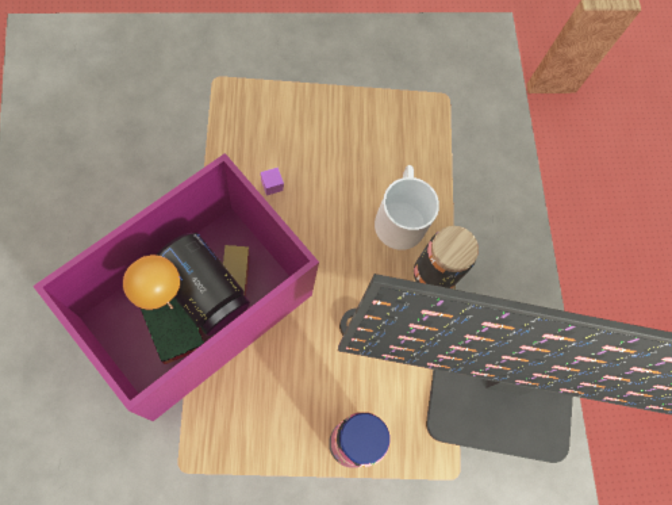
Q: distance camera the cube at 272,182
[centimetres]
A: Approx. 105.2cm.
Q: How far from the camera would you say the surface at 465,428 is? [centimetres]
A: Approx. 97.3cm.
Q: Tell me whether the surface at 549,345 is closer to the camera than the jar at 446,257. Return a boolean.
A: True
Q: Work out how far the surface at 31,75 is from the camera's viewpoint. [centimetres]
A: Approx. 110.6cm.
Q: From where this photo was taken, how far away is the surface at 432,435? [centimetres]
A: Approx. 96.6cm.
